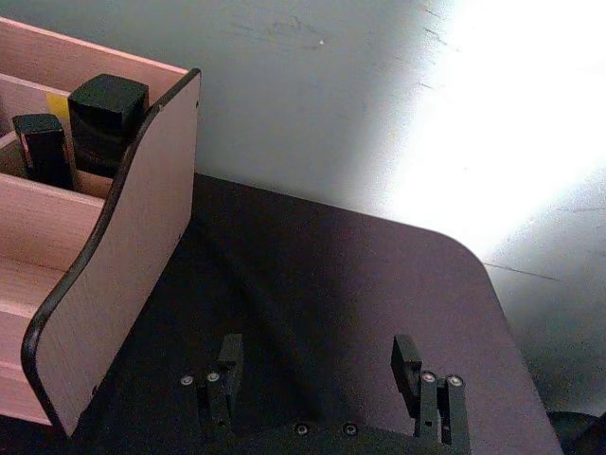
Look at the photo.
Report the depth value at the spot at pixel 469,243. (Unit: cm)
45.3 cm.
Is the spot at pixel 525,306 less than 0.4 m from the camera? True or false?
False.
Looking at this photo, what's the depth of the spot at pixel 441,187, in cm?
40.3 cm.
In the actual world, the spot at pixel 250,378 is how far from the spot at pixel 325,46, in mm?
271 mm.
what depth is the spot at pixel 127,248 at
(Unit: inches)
8.1 in.
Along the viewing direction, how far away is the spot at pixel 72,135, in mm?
181 mm.
